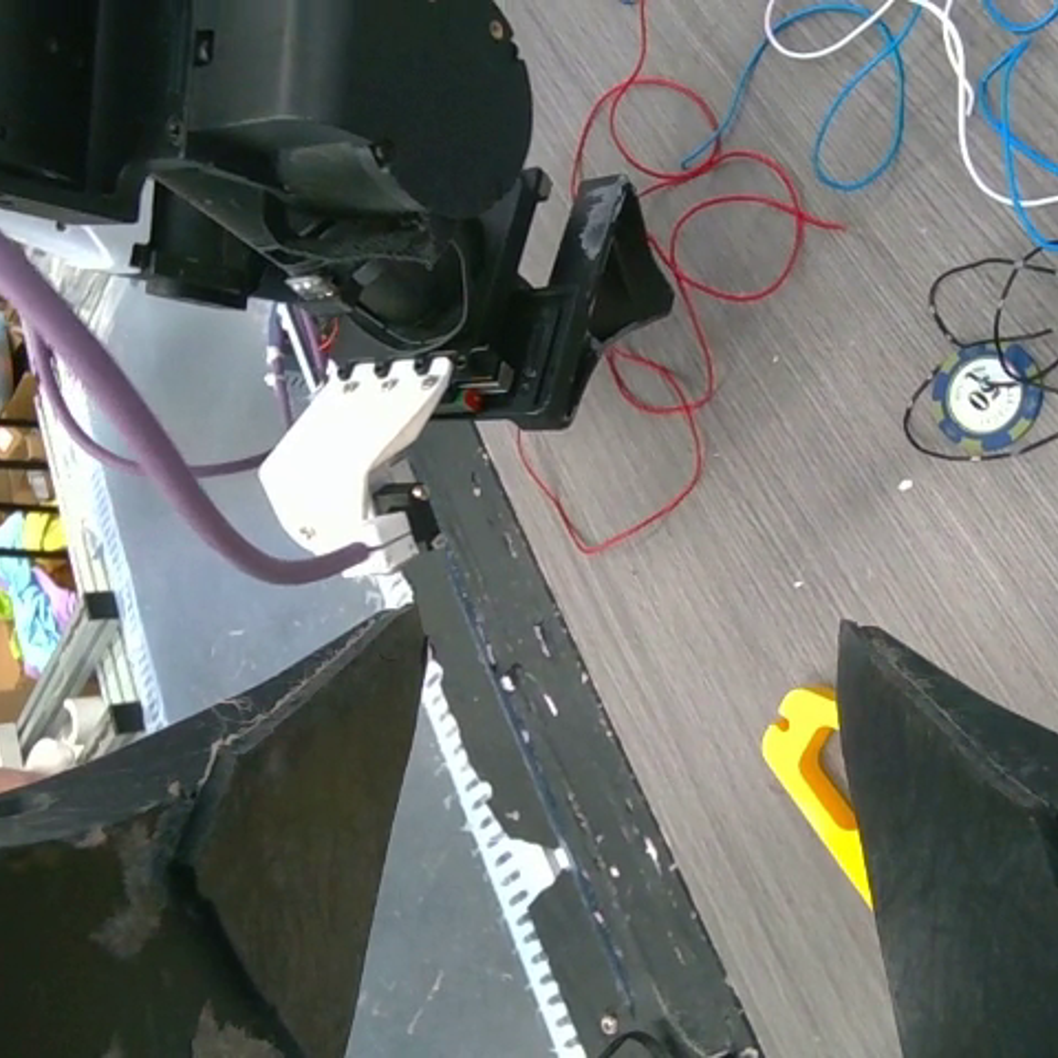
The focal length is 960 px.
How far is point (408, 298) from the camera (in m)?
0.314
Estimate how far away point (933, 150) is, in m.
0.357
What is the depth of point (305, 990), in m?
0.101
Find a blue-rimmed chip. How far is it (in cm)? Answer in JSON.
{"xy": [986, 408], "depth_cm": 34.1}
